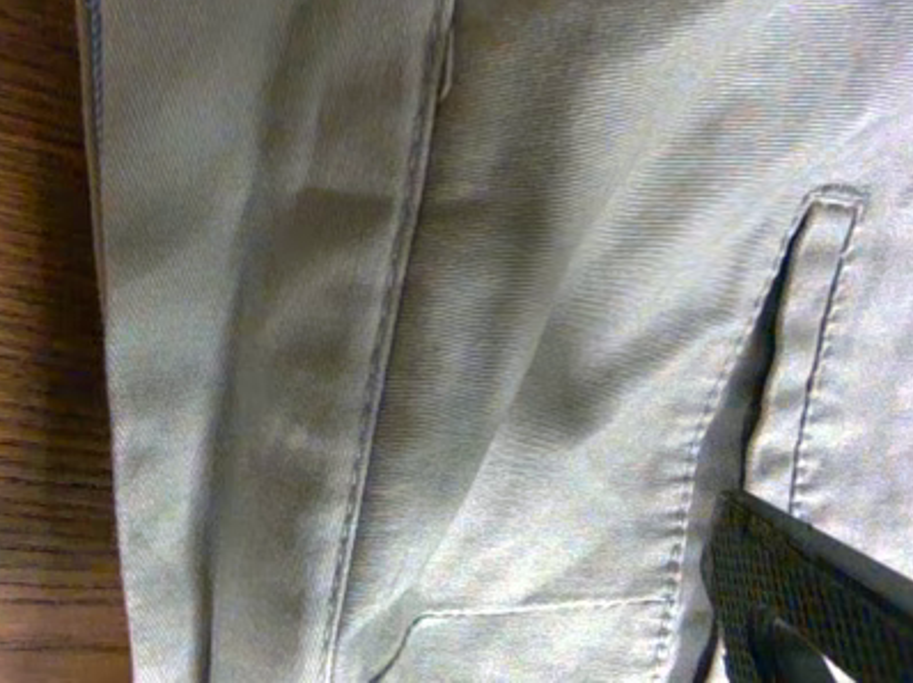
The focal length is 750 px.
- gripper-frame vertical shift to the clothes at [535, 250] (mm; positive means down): -27
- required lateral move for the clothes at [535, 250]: right
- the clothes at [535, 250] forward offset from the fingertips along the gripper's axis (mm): 29
